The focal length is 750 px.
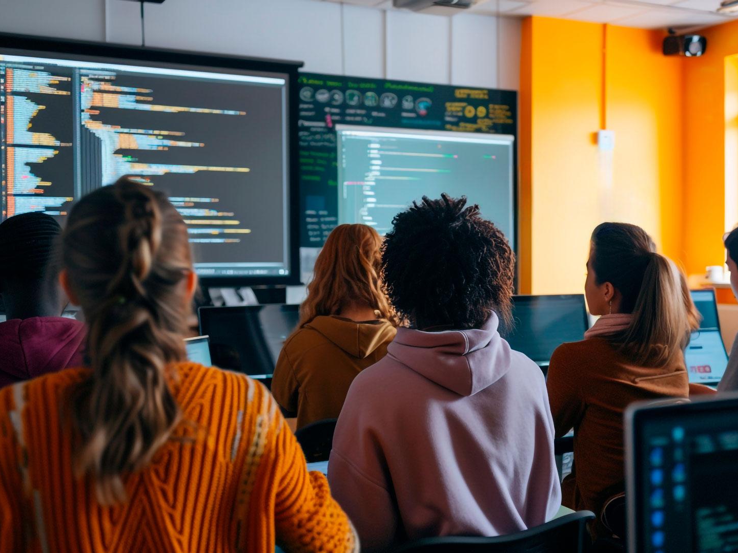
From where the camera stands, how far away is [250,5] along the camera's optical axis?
4.31 m

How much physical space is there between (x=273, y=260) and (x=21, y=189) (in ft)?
4.46

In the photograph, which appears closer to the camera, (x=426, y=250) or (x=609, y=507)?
(x=426, y=250)

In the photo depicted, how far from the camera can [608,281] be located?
79.2 inches

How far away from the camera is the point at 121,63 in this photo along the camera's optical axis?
3.93 m

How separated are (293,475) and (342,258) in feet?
4.50

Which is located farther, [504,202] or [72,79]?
[504,202]

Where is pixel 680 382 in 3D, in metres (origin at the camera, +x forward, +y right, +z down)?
(1.94, 0.81, 0.28)

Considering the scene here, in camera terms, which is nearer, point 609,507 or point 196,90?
point 609,507

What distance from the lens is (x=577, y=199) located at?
201 inches

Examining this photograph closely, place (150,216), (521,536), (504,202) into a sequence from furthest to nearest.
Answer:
(504,202) → (521,536) → (150,216)

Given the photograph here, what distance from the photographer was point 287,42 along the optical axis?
14.5 feet

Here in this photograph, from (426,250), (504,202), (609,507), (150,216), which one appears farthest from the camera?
(504,202)

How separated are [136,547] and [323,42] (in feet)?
13.3

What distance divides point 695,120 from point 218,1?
341 cm

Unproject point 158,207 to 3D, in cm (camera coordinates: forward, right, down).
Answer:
(87, -24, -8)

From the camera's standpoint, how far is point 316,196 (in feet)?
14.9

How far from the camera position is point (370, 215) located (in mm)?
4670

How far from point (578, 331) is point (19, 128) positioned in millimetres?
2798

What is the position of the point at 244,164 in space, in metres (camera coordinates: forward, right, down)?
(4.27, -0.70, -0.63)

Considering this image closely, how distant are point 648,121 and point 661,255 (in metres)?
3.79

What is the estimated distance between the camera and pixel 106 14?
13.0ft

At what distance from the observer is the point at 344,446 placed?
1.27 meters
